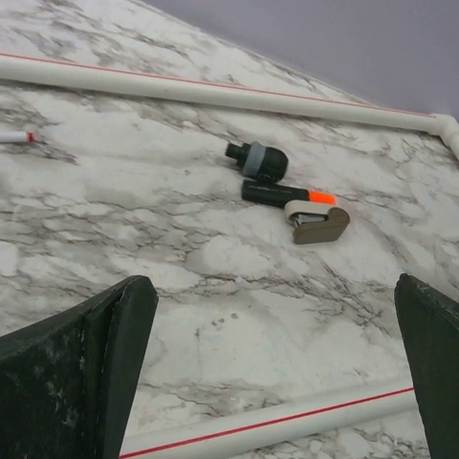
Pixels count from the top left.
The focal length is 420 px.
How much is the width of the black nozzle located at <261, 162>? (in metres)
~0.036m.
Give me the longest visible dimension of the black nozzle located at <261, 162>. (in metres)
~0.068m.
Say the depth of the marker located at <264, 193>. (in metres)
~0.438m.
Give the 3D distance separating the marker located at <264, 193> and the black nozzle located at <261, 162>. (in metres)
~0.034m.
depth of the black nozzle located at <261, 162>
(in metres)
~0.439m.
